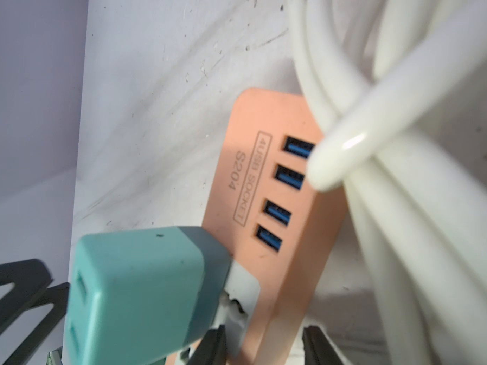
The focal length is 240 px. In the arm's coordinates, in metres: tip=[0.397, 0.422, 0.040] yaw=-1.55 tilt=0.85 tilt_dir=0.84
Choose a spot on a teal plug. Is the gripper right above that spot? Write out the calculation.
Teal plug: pixel (144, 303)
Where the gripper would land: (263, 340)
Error right in the picture ~ -0.011 m
Error up in the picture ~ 0.021 m
Picture right, in the arm's axes = (cos(yaw), sin(yaw)) = (cos(-1.55), sin(-1.55)) = (0.021, -1.000)
Picture up, in the arm's axes = (-sin(yaw), cos(yaw)) = (1.000, 0.021)
Move = error right * picture right + error up * picture up = -0.011 * (0.021, -1.000) + 0.021 * (1.000, 0.021) = (0.021, 0.011) m
Target = tip + move = (0.397, 0.422) + (0.021, 0.011) = (0.418, 0.433) m
Length of the move = sqrt(0.021**2 + 0.011**2) = 0.024 m
Lined up (within 0.02 m)? 0.024 >= 0.02, so no
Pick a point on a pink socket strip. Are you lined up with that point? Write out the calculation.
Pink socket strip: pixel (257, 204)
Where the gripper would land: (263, 340)
Error right in the picture ~ 0.005 m (measured in the arm's xy plane; from this camera angle, the point appears left of the landing spot)
Error up in the picture ~ 0.051 m
Picture right, in the arm's axes = (cos(yaw), sin(yaw)) = (cos(-1.55), sin(-1.55)) = (0.021, -1.000)
Picture up, in the arm's axes = (-sin(yaw), cos(yaw)) = (1.000, 0.021)
Move = error right * picture right + error up * picture up = 0.005 * (0.021, -1.000) + 0.051 * (1.000, 0.021) = (0.051, -0.004) m
Target = tip + move = (0.397, 0.422) + (0.051, -0.004) = (0.448, 0.418) m
Length of the move = sqrt(0.051**2 + (-0.004)**2) = 0.051 m
Lined up (within 0.02 m)? 0.051 >= 0.02, so no
